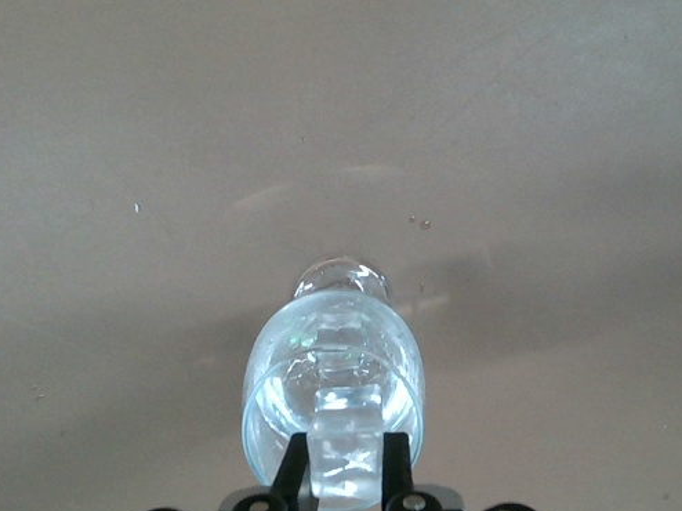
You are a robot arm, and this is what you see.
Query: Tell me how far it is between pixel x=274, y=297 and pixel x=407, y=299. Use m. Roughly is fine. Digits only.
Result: 0.09
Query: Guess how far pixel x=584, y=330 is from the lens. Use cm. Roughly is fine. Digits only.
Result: 38
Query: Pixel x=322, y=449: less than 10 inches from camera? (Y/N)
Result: Y
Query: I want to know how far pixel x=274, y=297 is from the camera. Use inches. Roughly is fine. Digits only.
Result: 15
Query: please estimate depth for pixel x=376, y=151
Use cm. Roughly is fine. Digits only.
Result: 37
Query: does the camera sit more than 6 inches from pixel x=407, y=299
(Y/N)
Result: Y
